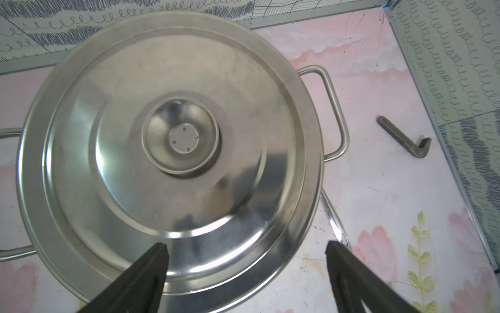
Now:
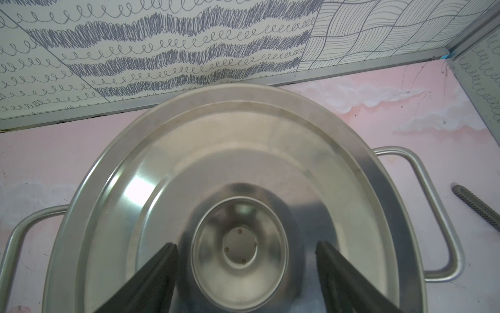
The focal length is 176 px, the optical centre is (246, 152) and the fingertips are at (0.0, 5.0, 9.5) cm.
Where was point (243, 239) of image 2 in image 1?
[187, 135]
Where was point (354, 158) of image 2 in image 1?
[277, 71]
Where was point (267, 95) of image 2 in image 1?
[206, 22]
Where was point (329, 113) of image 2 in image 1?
[261, 40]
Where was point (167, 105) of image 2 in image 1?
[109, 31]
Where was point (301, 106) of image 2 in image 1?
[237, 32]
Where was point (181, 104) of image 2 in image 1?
[124, 30]
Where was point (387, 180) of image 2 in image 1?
[302, 86]
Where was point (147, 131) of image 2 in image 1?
[92, 56]
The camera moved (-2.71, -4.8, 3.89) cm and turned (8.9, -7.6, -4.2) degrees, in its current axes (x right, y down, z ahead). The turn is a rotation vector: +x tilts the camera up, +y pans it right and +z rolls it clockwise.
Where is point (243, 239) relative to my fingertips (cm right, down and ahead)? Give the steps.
Match in image 1: (187, 135)
Lens distortion: small, but non-square pixels can throw off triangulation
Depth ≈ 11.6 cm
Right of the camera ≈ -0.2 cm
Down from the camera ≈ 5.4 cm
From the fingertips = (right, down, depth) − fingertips = (-0.2, 5.4, 11.6) − (0.0, 5.0, 9.5) = (-0.2, 0.4, 2.1) cm
Would closing now pinch that exact spot? no
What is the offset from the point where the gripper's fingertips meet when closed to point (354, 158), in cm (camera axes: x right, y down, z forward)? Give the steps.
Match in image 1: (277, 71)
Lens distortion: small, but non-square pixels can throw off triangulation
Depth ≈ 14.8 cm
Right of the camera = (x − centre x) × depth / focal length = (354 − 246) × 14.8 / 176 = 9.1 cm
Down from the camera = (y − centre y) × depth / focal length = (158 − 152) × 14.8 / 176 = 0.5 cm
From the fingertips = (right, down, depth) − fingertips = (9.1, 0.5, 14.8) − (0.0, 5.0, 9.5) = (9.1, -4.5, 5.3) cm
Would closing now pinch that exact spot? no
